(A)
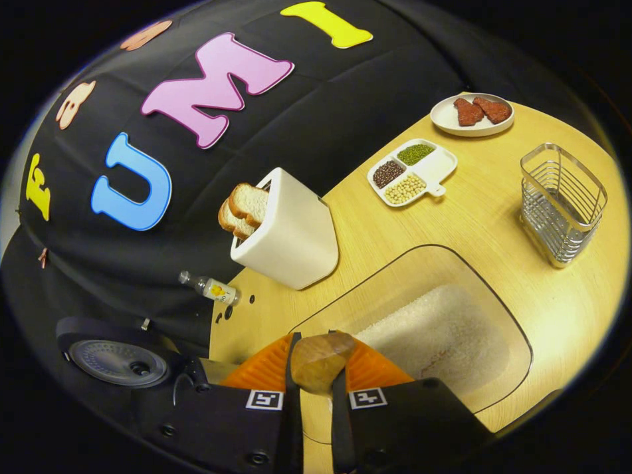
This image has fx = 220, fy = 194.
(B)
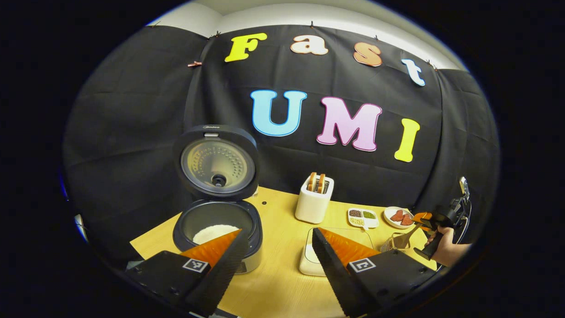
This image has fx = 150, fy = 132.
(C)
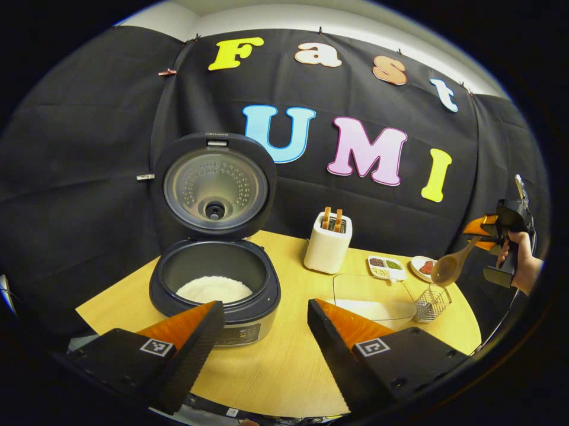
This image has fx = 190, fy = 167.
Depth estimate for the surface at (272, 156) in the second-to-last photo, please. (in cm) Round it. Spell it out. eighty-six centimetres
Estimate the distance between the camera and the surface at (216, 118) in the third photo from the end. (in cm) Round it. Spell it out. forty-two centimetres
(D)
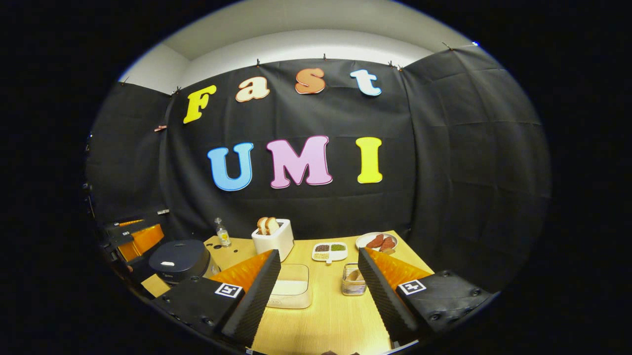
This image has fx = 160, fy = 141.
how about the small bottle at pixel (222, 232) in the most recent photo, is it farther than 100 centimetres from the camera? nope
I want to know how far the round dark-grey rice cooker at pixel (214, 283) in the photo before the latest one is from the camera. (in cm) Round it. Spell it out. thirty-eight centimetres
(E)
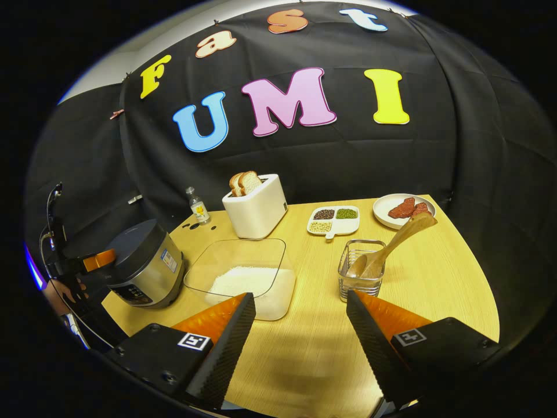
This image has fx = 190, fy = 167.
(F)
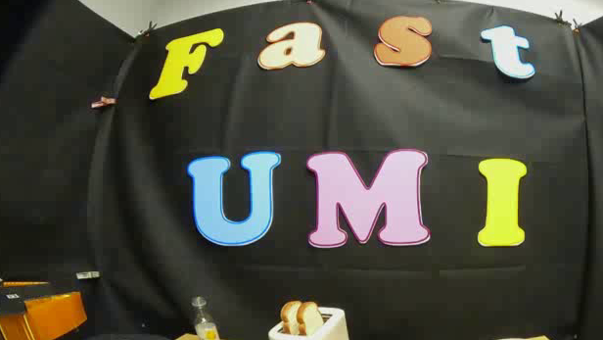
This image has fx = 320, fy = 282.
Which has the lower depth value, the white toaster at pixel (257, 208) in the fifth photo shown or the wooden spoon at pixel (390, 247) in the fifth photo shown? the wooden spoon
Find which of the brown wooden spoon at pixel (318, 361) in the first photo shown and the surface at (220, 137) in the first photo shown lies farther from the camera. the surface at (220, 137) in the first photo shown
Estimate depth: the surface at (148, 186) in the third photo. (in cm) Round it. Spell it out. eighty centimetres
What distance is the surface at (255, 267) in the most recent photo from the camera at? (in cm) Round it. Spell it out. ninety-six centimetres
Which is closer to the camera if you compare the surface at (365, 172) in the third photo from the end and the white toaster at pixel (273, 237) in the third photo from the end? the white toaster at pixel (273, 237) in the third photo from the end
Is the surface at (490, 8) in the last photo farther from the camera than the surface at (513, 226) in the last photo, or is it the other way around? the surface at (490, 8) in the last photo
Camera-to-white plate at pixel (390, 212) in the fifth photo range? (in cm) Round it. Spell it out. fifty-one centimetres
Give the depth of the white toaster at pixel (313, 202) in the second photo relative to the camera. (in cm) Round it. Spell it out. fifty-three centimetres
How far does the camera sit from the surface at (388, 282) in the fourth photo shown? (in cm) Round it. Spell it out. seven centimetres
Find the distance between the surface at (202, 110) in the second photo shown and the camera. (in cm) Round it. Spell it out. eighty-six centimetres
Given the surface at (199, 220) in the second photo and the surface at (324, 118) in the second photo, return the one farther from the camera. the surface at (324, 118) in the second photo
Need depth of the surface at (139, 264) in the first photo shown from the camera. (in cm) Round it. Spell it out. fifty-seven centimetres
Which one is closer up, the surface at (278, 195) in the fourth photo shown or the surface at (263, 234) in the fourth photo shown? the surface at (263, 234) in the fourth photo shown
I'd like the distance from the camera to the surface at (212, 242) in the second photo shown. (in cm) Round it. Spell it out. ten centimetres
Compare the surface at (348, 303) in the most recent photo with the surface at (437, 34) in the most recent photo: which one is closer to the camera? the surface at (348, 303) in the most recent photo
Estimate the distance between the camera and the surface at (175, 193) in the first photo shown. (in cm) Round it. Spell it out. fifty-two centimetres
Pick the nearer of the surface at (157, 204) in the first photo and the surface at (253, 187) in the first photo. the surface at (253, 187) in the first photo
